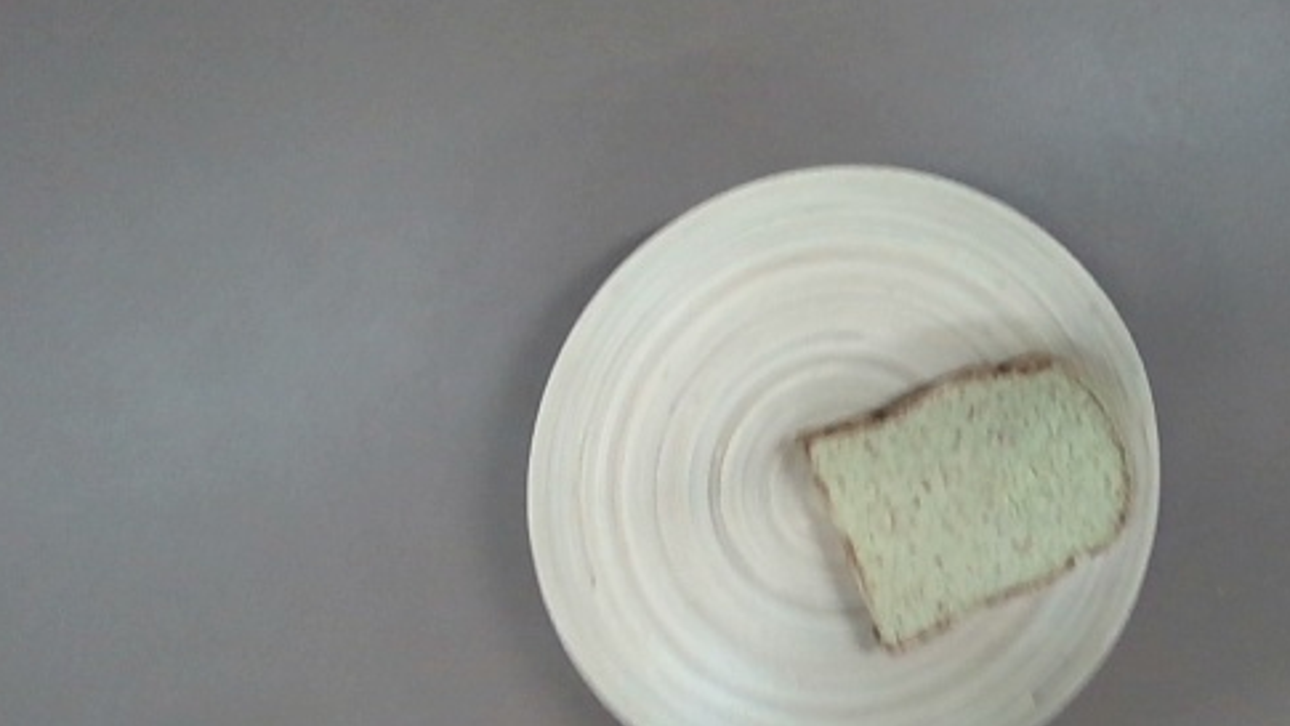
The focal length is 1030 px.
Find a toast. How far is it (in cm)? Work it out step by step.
Pixel: (969, 498)
Opposite edges: (844, 548), (1116, 432)
Size in pixels = √((1116 - 844)² + (548 - 432)²) = 296 px
Real size ≈ 14.1 cm
Depth = focal length × real size / size in pixels = 1030 × 14.1 / 296 = 49.1 cm
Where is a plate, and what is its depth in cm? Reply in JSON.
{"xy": [674, 509], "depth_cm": 49.6}
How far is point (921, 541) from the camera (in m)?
0.503
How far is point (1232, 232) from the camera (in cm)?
53.6
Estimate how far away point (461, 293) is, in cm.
47.8
